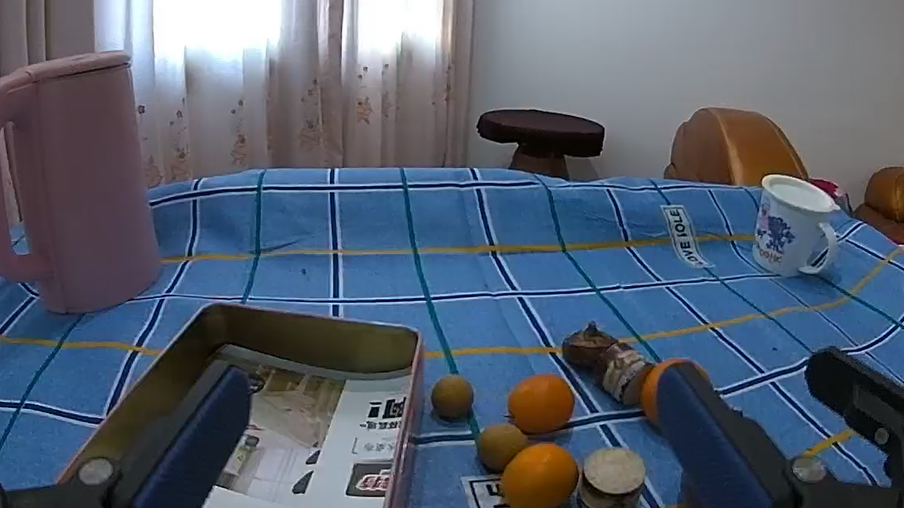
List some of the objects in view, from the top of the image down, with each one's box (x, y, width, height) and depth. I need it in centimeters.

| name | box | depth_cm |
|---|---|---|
| brown leather sofa | [664, 108, 145, 78] | 143.9 |
| dark round stool | [477, 109, 128, 70] | 214.7 |
| white floral mug | [754, 174, 84, 102] | 45.3 |
| beige cylindrical food piece | [600, 343, 53, 63] | 28.7 |
| orange fruit | [508, 374, 66, 61] | 26.5 |
| small brown-green fruit | [431, 375, 43, 45] | 27.8 |
| small brown-green fruit | [476, 423, 52, 51] | 24.1 |

